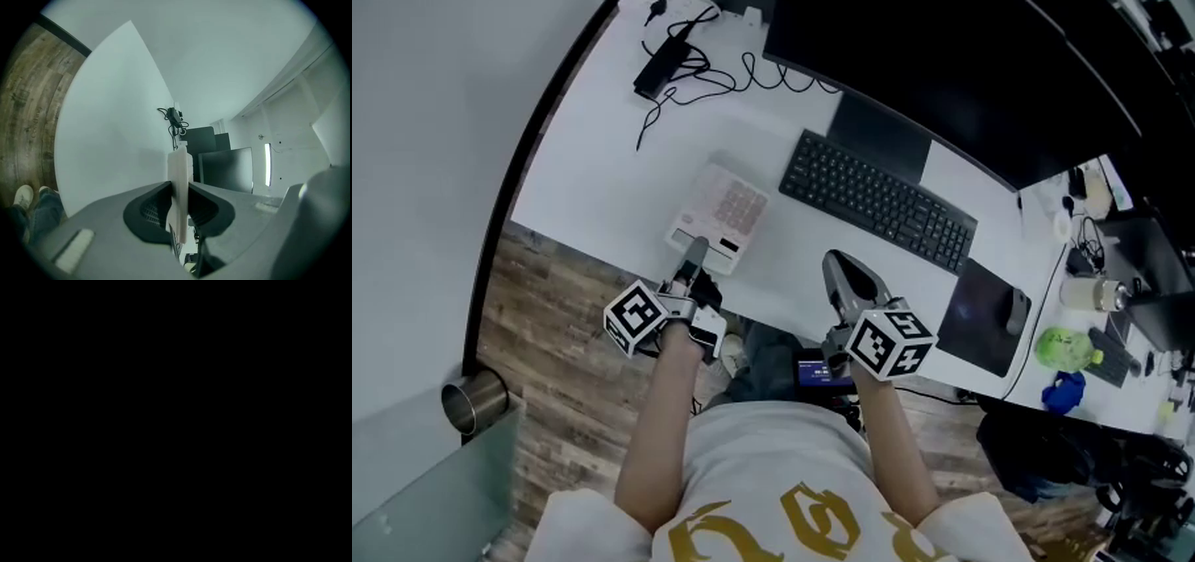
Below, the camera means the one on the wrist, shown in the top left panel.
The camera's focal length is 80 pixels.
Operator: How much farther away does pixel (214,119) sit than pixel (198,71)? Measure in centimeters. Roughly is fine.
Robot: 154cm
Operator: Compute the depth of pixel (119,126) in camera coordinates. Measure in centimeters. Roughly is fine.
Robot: 11cm
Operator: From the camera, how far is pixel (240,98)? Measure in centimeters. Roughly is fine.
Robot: 140cm
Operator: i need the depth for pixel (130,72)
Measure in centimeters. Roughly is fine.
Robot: 13cm
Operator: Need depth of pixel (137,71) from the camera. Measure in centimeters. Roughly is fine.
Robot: 15cm
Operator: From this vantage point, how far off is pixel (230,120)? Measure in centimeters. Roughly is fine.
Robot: 264cm
